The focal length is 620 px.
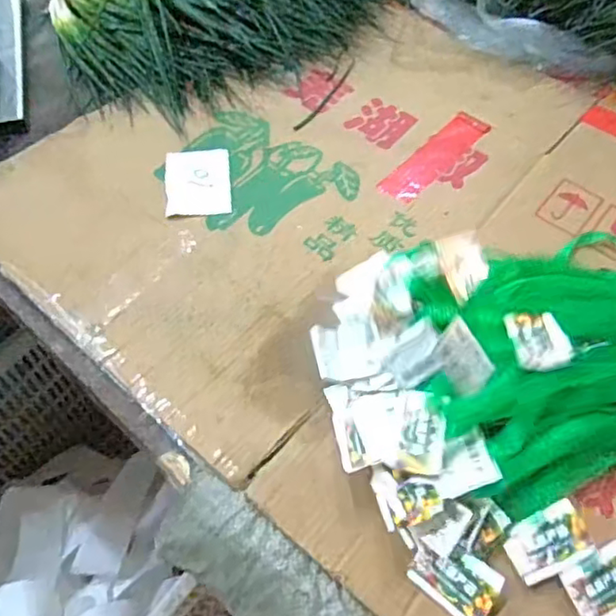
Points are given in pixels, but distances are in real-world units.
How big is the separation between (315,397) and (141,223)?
0.30 m

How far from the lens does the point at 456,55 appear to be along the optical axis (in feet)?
2.72

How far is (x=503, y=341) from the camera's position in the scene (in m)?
0.54

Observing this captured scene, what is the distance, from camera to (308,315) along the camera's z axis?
62.0cm

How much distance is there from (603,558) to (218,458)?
307 millimetres

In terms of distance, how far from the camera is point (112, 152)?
0.75m

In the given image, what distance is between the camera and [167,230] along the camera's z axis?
2.264ft

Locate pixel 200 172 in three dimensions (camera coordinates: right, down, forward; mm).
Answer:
(-128, -161, 727)

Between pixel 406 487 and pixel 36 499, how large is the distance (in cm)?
62.1

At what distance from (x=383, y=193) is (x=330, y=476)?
0.33 m

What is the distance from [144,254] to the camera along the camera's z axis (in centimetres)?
67.1

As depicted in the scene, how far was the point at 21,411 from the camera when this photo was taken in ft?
3.08

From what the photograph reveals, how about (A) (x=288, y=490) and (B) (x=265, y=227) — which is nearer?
(A) (x=288, y=490)

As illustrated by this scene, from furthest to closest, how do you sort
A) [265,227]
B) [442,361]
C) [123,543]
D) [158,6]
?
[123,543]
[158,6]
[265,227]
[442,361]

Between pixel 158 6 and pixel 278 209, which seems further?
pixel 158 6

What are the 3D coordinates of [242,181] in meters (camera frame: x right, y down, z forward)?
(-0.076, -0.149, 0.721)

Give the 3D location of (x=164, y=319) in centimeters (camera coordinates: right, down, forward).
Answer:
(-14.1, 1.1, 61.5)

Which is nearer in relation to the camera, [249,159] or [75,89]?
[249,159]

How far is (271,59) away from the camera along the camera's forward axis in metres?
0.81

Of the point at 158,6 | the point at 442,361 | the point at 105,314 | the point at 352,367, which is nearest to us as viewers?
the point at 442,361

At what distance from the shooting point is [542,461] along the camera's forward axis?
0.50m

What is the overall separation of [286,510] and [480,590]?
0.15m

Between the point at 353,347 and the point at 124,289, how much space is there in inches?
9.69
